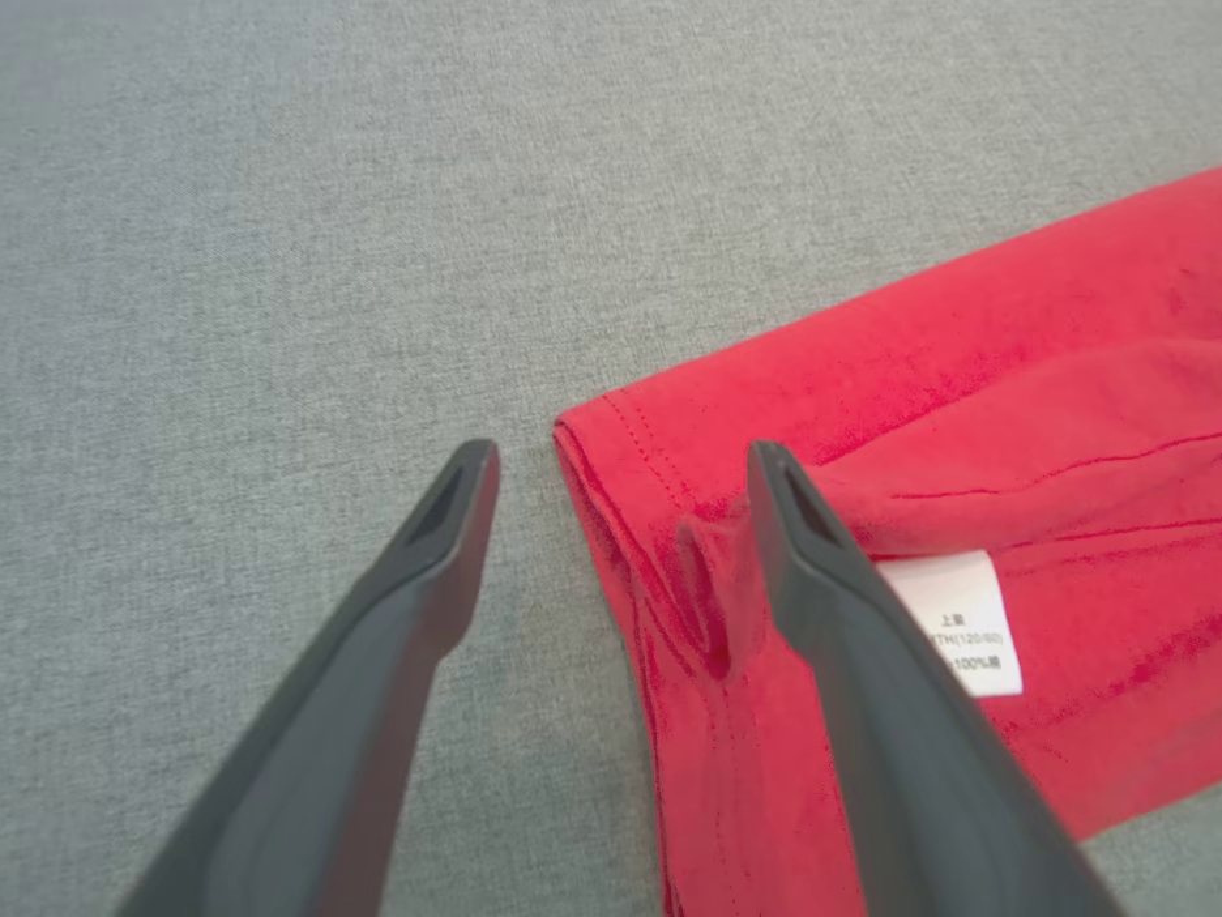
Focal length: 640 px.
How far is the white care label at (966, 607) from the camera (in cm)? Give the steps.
Physical span ≈ 3.3 cm
Edge pixels: (929, 557), (1022, 683)
Apparent span = √((1022 - 929)² + (683 - 557)²) = 157 px
Depth = focal length · physical span / apparent span = 640 · 3.3 / 157 = 13.5 cm
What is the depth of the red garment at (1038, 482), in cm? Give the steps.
Physical span ≈ 14.2 cm
Edge pixels: (962, 259), (1150, 809)
Apparent span = √((1150 - 962)² + (809 - 259)²) = 581 px
Depth = focal length · physical span / apparent span = 640 · 14.2 / 581 = 15.6 cm
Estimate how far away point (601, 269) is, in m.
0.18
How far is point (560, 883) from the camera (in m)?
0.14
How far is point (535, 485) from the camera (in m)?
0.16
